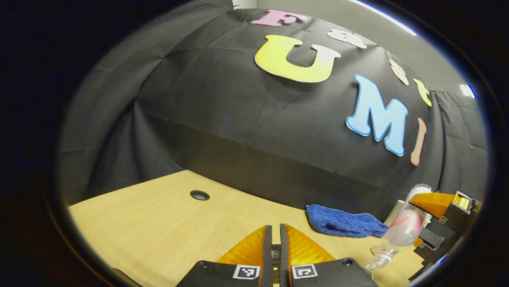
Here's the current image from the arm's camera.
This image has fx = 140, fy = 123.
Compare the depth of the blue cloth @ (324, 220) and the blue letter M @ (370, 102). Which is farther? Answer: blue letter M
